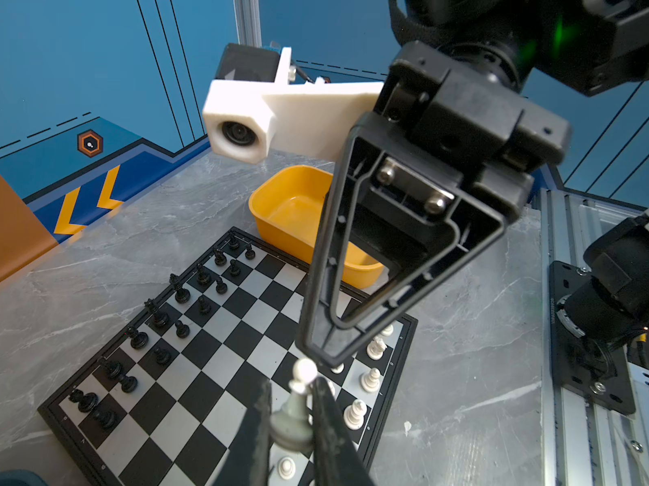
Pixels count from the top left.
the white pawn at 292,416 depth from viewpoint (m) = 0.09
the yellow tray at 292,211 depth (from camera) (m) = 0.52
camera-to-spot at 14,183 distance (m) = 0.37
